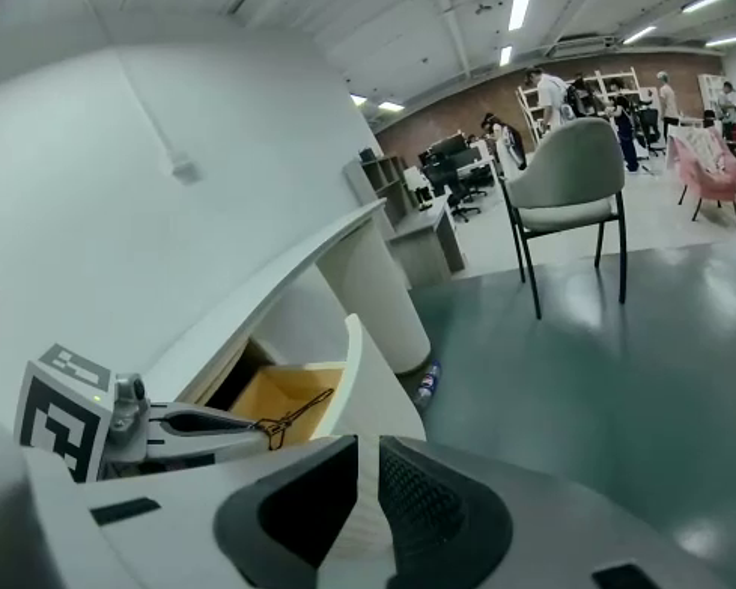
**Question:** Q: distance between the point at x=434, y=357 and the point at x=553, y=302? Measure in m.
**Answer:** 0.688 m

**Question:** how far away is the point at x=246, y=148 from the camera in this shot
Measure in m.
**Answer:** 1.002 m

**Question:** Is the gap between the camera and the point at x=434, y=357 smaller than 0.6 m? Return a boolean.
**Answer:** False

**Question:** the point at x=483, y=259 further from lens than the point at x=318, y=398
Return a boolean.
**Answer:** True

